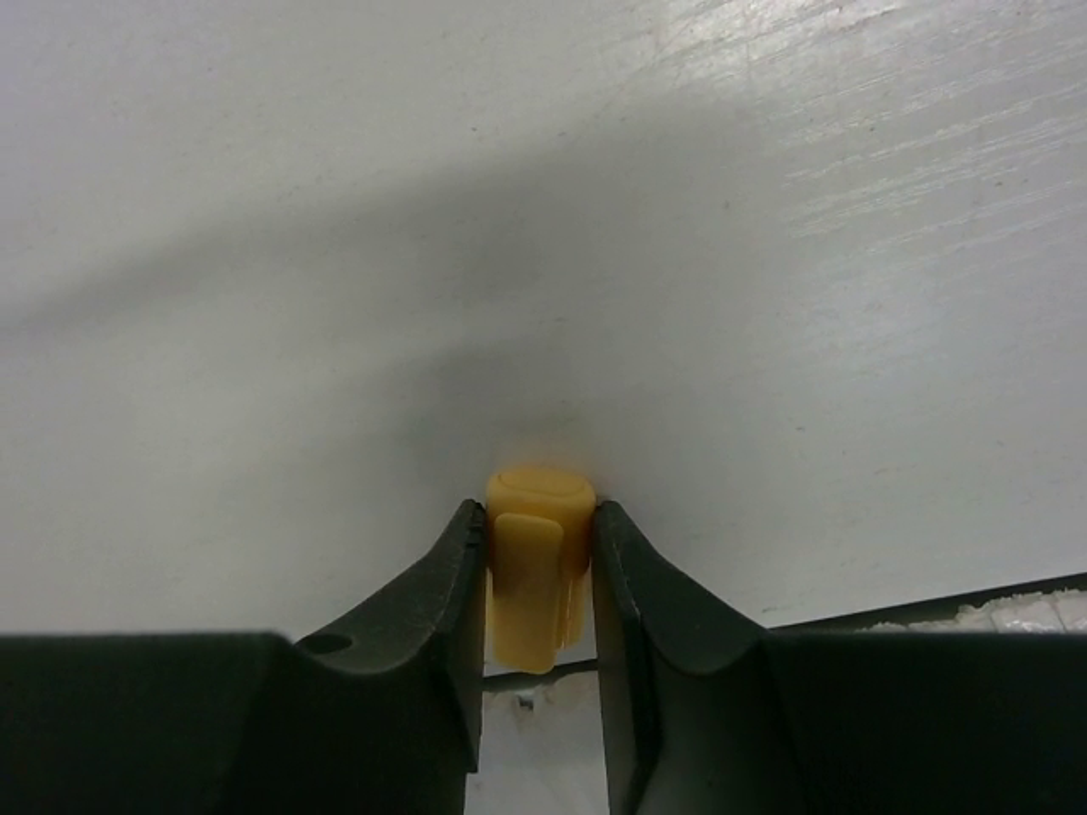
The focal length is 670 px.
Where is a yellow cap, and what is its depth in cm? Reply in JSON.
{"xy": [540, 508], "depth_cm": 13.1}
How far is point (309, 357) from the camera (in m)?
0.14
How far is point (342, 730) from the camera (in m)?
0.05
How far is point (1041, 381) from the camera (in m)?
0.12
